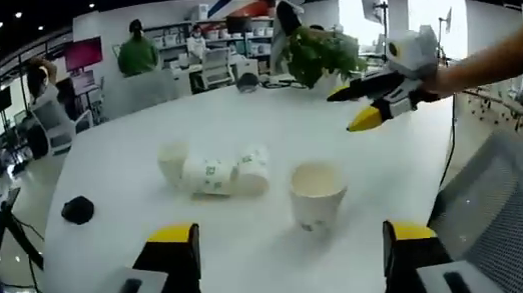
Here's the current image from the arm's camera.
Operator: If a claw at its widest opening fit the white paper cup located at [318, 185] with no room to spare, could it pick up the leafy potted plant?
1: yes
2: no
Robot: 2
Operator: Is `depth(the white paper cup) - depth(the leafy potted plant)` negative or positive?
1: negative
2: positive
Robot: 1
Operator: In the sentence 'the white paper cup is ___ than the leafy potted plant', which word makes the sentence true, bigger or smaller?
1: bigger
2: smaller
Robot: 2
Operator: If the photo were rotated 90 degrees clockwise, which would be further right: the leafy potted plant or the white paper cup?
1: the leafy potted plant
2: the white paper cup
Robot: 1
